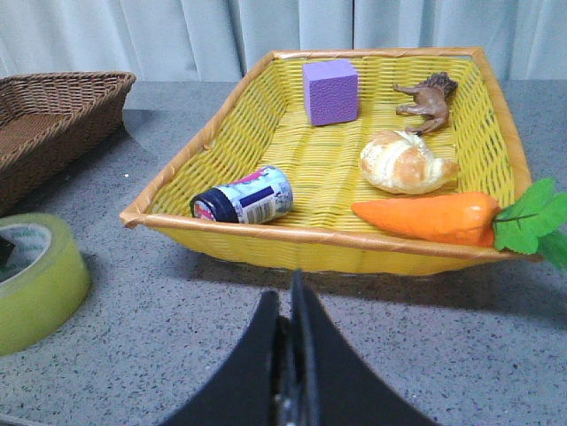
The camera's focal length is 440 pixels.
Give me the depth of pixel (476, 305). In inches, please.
12.4 in
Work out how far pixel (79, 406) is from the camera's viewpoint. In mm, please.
275 mm
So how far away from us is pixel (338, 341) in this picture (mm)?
85 mm
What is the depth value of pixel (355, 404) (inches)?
2.6 in
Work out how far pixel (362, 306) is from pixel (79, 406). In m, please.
0.199 m
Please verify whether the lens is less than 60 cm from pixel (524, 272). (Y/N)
Y
